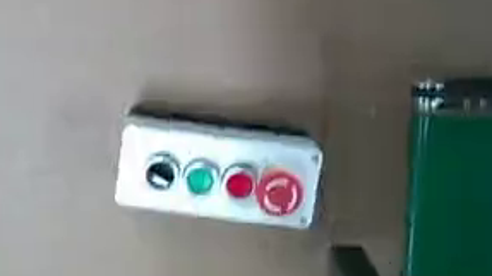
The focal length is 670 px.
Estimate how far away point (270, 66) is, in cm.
61.9
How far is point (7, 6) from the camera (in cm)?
61.1
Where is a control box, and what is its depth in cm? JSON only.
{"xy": [187, 167], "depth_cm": 56.4}
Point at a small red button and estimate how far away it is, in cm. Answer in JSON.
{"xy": [278, 189], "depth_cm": 55.4}
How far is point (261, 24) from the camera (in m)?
0.614
